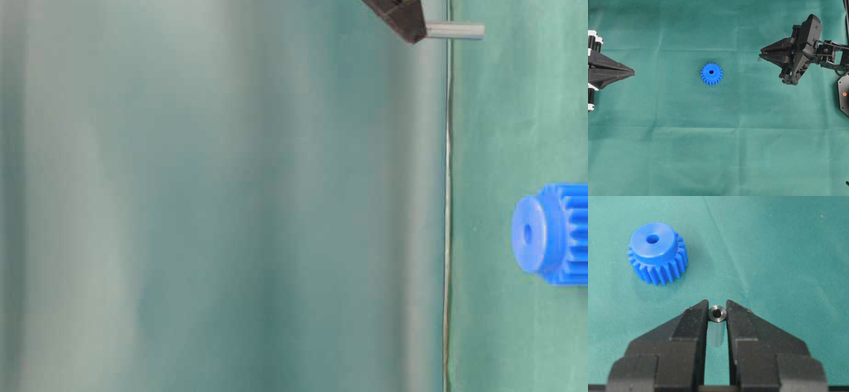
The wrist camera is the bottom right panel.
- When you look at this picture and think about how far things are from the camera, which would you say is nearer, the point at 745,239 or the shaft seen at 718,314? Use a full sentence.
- Weighing the point at 745,239 against the shaft seen at 718,314 for camera distance, the nearer is the shaft seen at 718,314.
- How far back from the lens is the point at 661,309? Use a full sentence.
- Judging by eye, the point at 661,309 is 29.2 centimeters from the camera.
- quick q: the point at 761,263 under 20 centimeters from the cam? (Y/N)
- N
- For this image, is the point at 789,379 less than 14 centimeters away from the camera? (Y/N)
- Y
